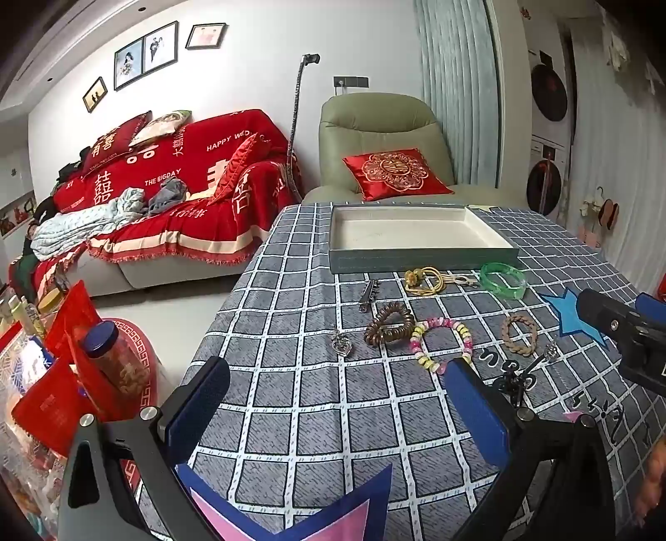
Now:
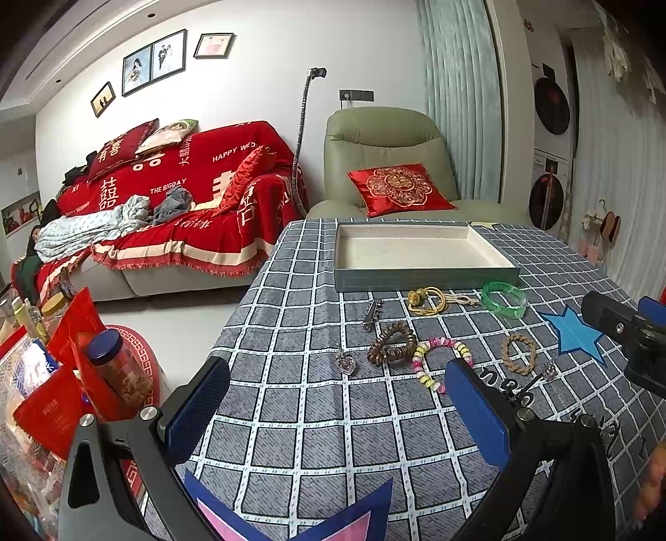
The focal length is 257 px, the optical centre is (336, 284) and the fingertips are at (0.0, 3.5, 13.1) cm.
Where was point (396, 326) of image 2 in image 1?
[392, 306]
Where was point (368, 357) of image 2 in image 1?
[365, 338]
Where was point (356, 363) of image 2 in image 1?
[352, 344]
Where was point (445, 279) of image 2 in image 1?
[442, 259]
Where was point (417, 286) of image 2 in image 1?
[414, 266]
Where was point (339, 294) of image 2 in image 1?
[334, 275]
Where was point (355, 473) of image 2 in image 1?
[352, 459]
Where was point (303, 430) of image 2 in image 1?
[298, 415]
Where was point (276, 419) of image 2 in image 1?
[270, 404]
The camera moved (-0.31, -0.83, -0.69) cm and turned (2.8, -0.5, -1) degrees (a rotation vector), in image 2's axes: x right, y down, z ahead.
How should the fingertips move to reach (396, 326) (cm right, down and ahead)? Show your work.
Match in image 1: (392, 306)
Lens distortion: small
Corrected for the turn = (392, 306) rotated by (-2.8, 0.5, 1) degrees = (394, 320)
Parallax in y = 320 − 326 = -6 px, too small to triangulate
Depth by eye ≈ 26.0 cm
Right of the camera ≈ 6.2 cm
Down from the camera ≈ 4.4 cm
Offset = (right, down, depth) − fingertips = (6.2, 4.4, 26.0) − (0.0, 3.5, 13.1) = (6.2, 0.9, 12.9) cm
Would closing now pinch that exact spot? no
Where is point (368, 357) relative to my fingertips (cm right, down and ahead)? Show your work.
Match in image 1: (365, 338)
Lens distortion: small
Corrected for the turn = (365, 338) rotated by (-2.8, 0.5, 1) degrees = (367, 352)
Parallax in y = 352 − 357 = -5 px, too small to triangulate
Depth by eye ≈ 23.9 cm
Right of the camera ≈ 3.1 cm
Down from the camera ≈ 7.0 cm
Offset = (right, down, depth) − fingertips = (3.1, 7.0, 23.9) − (0.0, 3.5, 13.1) = (3.1, 3.5, 10.8) cm
Would closing now pinch that exact spot? no
